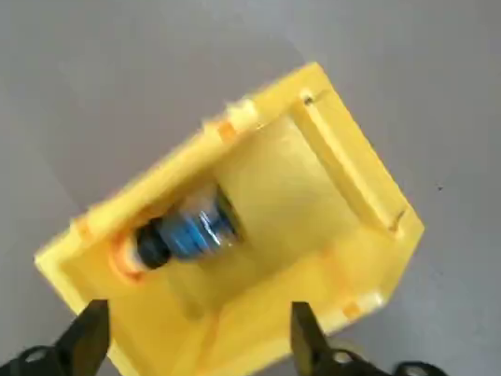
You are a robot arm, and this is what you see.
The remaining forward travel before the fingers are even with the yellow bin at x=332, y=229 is 7.4 cm.
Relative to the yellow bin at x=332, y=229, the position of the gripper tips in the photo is lower.
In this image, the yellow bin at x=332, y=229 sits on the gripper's right.
